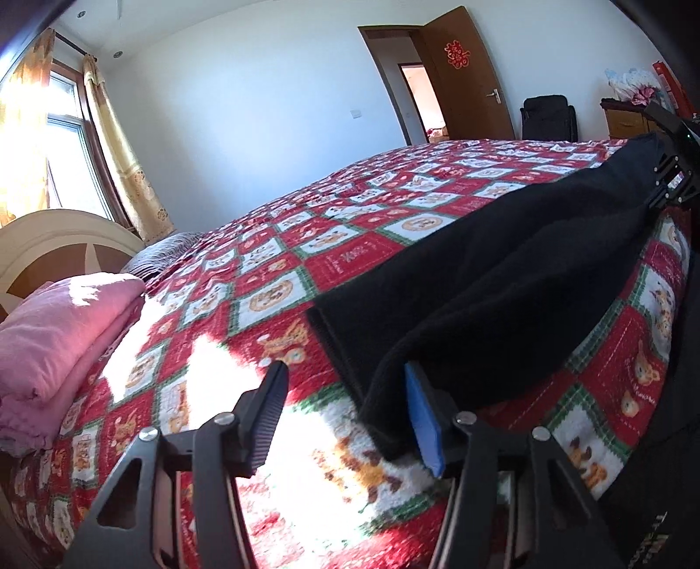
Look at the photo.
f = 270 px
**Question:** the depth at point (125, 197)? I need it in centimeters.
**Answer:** Roughly 123.8 centimeters.

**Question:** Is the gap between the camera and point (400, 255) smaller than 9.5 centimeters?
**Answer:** No.

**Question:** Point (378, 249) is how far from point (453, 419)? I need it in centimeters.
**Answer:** approx 22.8 centimeters

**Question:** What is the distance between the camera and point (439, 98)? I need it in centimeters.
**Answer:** It's about 240.6 centimeters away.

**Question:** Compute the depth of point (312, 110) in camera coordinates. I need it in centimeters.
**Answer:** Depth: 202.2 centimeters.

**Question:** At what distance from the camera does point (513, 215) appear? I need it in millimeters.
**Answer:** About 197 millimeters from the camera.

